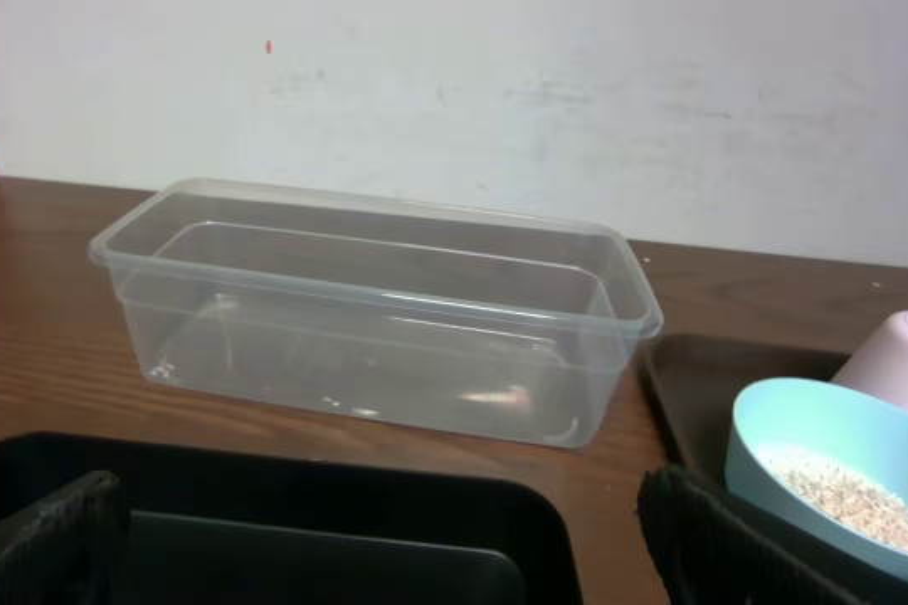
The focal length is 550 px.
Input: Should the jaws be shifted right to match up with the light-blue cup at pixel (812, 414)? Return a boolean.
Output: True
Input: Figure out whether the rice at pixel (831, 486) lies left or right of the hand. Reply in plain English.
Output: Right, that's it.
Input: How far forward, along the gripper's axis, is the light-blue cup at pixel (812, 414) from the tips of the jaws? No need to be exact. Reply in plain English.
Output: 0.18 meters ahead.
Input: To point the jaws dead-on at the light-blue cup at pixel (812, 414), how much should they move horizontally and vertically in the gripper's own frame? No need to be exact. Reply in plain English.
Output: Shift 0.25 meters to the right and 0.12 meters down.
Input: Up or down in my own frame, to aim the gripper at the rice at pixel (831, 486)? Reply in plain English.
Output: To aim directly at the rice at pixel (831, 486), the end effector must shift, in its own frame, down.
